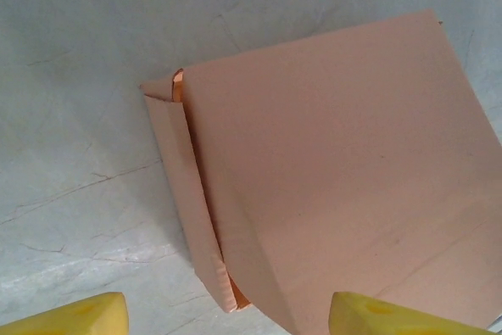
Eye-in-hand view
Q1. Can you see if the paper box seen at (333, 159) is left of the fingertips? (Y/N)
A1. N

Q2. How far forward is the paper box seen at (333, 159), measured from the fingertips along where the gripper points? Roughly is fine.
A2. 5 cm

